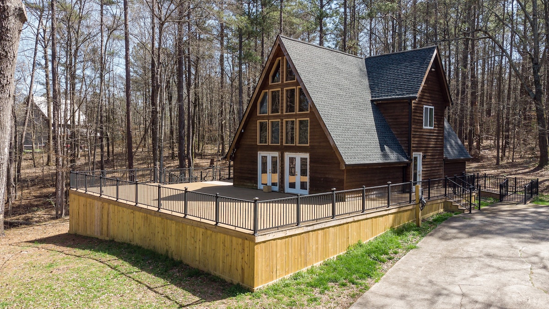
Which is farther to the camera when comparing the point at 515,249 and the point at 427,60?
the point at 427,60

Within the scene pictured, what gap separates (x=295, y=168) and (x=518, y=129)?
27929 millimetres

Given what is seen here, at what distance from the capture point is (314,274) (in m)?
9.79

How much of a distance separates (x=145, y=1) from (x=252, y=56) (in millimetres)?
8441

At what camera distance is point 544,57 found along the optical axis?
85.2 ft

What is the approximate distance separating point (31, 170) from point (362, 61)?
1328 inches

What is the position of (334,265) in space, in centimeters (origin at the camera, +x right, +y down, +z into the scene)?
(172, 318, 1023)

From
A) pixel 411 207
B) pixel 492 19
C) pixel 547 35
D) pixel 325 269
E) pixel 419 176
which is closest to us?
pixel 325 269

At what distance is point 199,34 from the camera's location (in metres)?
26.3

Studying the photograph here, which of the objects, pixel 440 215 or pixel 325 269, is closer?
pixel 325 269

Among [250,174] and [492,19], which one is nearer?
[250,174]

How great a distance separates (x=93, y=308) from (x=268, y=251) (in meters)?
4.56

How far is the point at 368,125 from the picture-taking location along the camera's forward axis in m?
16.7

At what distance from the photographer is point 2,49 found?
6996 millimetres

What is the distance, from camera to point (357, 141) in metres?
15.4

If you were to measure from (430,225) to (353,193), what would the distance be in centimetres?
316

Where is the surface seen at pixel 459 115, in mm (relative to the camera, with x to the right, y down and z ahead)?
(17527, -3692, 33781)

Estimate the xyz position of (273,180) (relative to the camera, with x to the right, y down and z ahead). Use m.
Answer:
(-0.03, 1.26, 17.44)

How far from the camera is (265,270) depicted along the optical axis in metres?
9.03

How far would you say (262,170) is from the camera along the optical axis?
706 inches

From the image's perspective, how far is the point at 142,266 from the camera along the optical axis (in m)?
11.8

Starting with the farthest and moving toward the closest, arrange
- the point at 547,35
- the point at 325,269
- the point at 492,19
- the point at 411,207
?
the point at 492,19 > the point at 547,35 > the point at 411,207 > the point at 325,269

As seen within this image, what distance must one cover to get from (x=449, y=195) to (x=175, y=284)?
1255 cm
